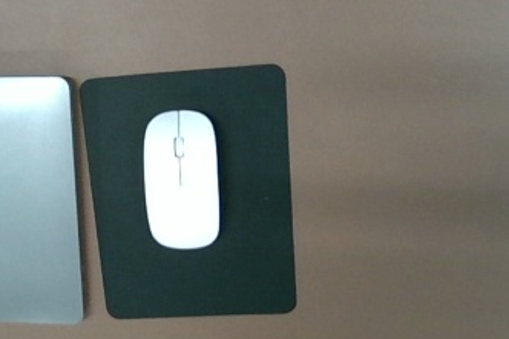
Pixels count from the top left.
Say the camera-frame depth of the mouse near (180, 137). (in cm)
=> approx. 46.5 cm
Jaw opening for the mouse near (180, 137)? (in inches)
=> approx. 2.3 in
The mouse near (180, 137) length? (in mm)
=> approx. 114 mm
